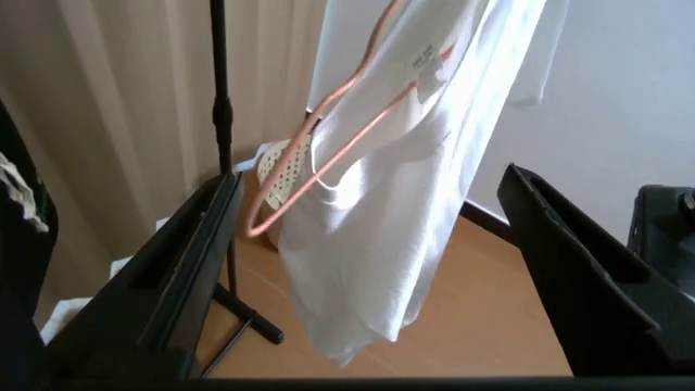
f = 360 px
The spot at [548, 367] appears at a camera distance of 45.3 inches.
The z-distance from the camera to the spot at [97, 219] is 38.7 inches.
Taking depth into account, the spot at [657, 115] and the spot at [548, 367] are 33.6 inches apart.
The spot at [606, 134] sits 43.9 inches from the camera.
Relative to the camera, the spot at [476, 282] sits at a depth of 53.4 inches.
